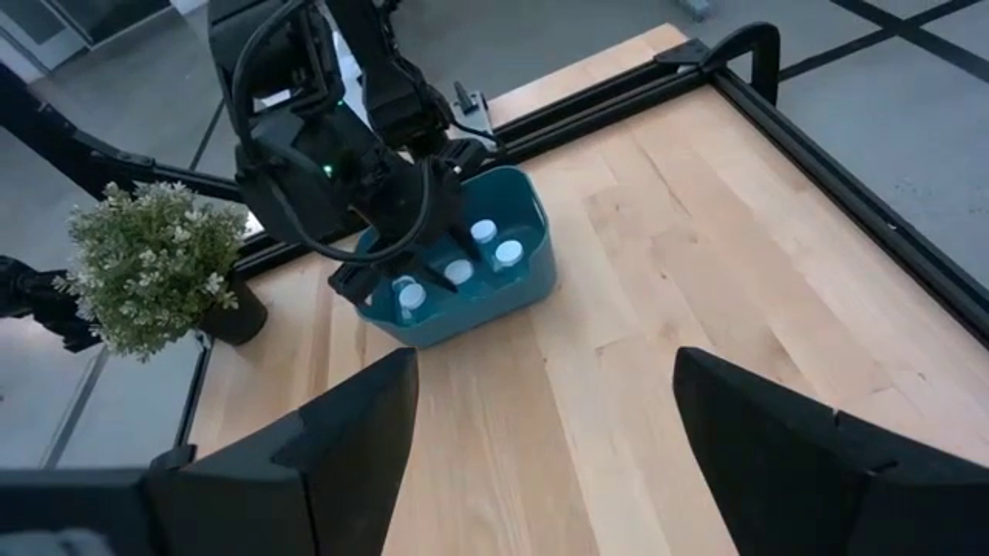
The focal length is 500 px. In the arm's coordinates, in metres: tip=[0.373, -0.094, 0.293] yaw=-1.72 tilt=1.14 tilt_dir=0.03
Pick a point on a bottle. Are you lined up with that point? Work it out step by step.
Bottle: at (413, 292)
Where the gripper would land if lowered straight down: below the picture
Gap right in the picture ≈ -0.182 m
Gap up in the picture ≈ 0.260 m
Picture right, in the arm's axes = (cos(yaw), sin(yaw)) = (cos(-1.72), sin(-1.72)) = (-0.149, -0.989)
Picture up, in the arm's axes = (-sin(yaw), cos(yaw)) = (0.989, -0.149)
Move = gap right × picture right + gap up × picture up = -0.182 × (-0.149, -0.989) + 0.260 × (0.989, -0.149) = (0.284, 0.141) m
Goal = tip + move = (0.373, -0.094) + (0.284, 0.141) = (0.657, 0.047) m
Length of the move = √(0.284² + 0.141²) = 0.317 m
Lined up (within 0.02 m)? 0.317 ≥ 0.02, so no
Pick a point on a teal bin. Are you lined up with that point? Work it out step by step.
Teal bin: at (482, 303)
Where the gripper would land if lowered straight down: below the picture
Gap right in the picture ≈ -0.119 m
Gap up in the picture ≈ 0.247 m
Picture right, in the arm's axes = (cos(yaw), sin(yaw)) = (cos(-1.72), sin(-1.72)) = (-0.149, -0.989)
Picture up, in the arm's axes = (-sin(yaw), cos(yaw)) = (0.989, -0.149)
Move = gap right × picture right + gap up × picture up = -0.119 × (-0.149, -0.989) + 0.247 × (0.989, -0.149) = (0.262, 0.081) m
Goal = tip + move = (0.373, -0.094) + (0.262, 0.081) = (0.635, -0.013) m
Length of the move = √(0.262² + 0.081²) = 0.274 m
Lined up (within 0.02 m)? 0.274 ≥ 0.02, so no
